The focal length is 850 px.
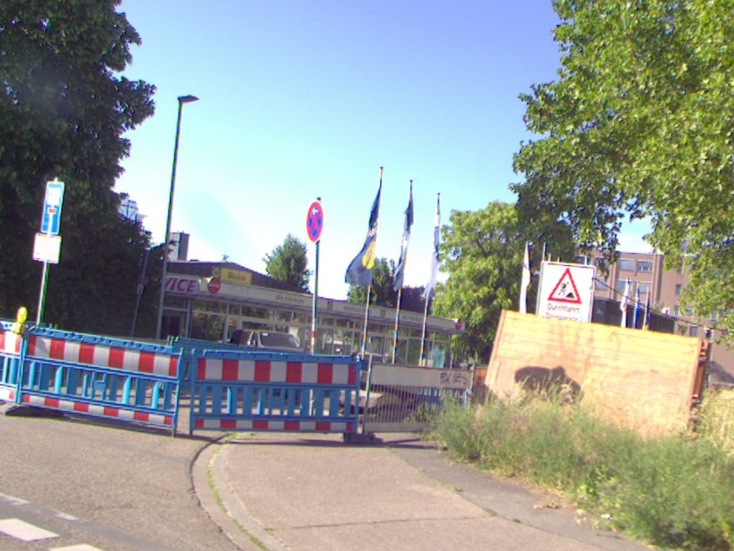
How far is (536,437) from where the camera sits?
30.4 ft

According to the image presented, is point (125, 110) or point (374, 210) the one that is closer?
point (125, 110)

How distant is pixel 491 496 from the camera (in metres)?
8.00

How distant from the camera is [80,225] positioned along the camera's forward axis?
22088 millimetres

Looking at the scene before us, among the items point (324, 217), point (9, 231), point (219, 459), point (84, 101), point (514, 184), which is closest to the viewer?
point (219, 459)

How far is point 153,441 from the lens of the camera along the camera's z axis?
10.0m

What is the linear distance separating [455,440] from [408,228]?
2388cm

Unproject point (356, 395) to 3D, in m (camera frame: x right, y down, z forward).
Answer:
(-0.14, 1.80, 13.12)

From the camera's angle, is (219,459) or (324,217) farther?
(324,217)

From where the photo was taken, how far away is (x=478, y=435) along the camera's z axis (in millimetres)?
10351

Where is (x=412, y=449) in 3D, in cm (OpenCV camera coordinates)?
(60, 213, 1067)

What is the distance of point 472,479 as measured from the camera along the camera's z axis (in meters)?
8.85

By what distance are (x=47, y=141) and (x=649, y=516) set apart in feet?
62.1

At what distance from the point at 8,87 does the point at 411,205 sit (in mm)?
15477

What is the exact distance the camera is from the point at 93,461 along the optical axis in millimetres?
8320

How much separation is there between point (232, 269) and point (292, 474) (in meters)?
37.7

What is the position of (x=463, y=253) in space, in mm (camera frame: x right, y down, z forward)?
(7691, -1587, 66807)

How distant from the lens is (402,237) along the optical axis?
33.6 m

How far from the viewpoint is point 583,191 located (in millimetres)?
22200

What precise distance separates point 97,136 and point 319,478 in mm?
16995

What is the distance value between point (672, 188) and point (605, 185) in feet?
21.5

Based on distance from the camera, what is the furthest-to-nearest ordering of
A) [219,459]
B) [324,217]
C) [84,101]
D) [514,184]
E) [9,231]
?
[514,184] > [84,101] > [9,231] > [324,217] > [219,459]

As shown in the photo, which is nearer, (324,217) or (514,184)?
(324,217)
